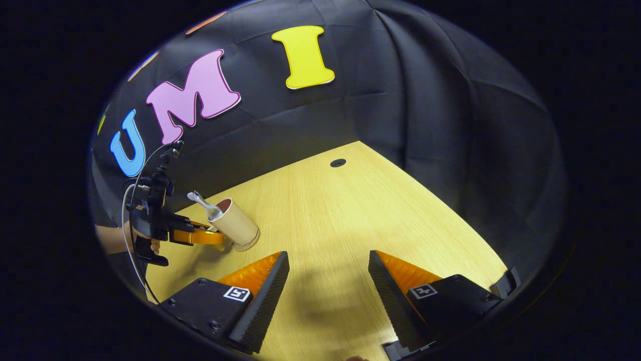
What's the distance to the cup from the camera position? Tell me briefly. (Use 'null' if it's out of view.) It's roughly 28.9 centimetres from the lens.
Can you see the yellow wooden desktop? yes
